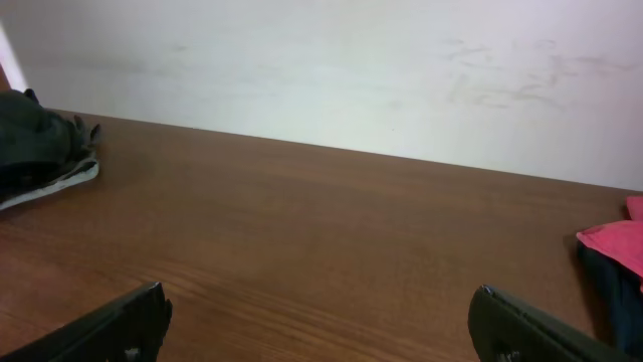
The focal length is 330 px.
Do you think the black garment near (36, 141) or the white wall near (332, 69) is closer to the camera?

black garment

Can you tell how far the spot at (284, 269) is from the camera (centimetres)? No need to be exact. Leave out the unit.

35

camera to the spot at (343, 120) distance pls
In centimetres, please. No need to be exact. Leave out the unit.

62

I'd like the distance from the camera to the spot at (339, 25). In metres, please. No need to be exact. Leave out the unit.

0.55

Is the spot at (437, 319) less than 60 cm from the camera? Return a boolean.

True

